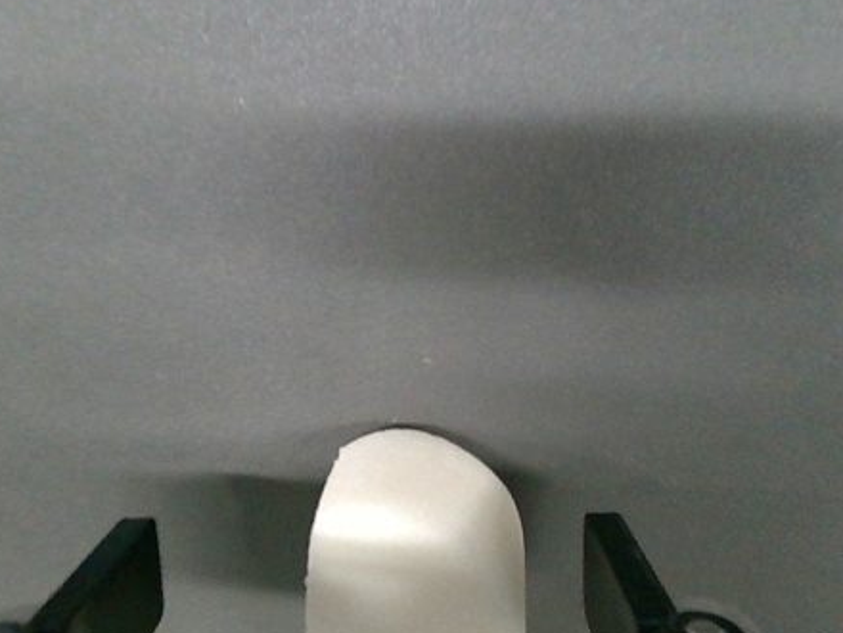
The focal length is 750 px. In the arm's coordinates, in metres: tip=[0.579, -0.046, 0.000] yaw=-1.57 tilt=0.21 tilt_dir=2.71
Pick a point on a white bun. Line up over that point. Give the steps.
White bun: pixel (410, 584)
Going straight down, the gripper lands at: (375, 565)
Gap right in the image ≈ 0.010 m
Gap up in the image ≈ 0.015 m (as if seen from straight overhead; perspective puts the point's pixel below the landing spot)
Image right, in the arm's axes = (cos(yaw), sin(yaw)) = (cos(-1.57), sin(-1.57)) = (0.001, -1.000)
Image up, in the arm's axes = (-sin(yaw), cos(yaw)) = (1.000, 0.001)
Move = gap right × image right + gap up × image up = 0.010 × (0.001, -1.000) + 0.015 × (1.000, 0.001) = (0.015, -0.010) m
Goal = tip + move = (0.579, -0.046) + (0.015, -0.010) = (0.594, -0.056) m
Length of the move = √(0.015² + (-0.010)²) = 0.018 m
Already lined up (within 0.02 m)? 0.018 < 0.02, so yes
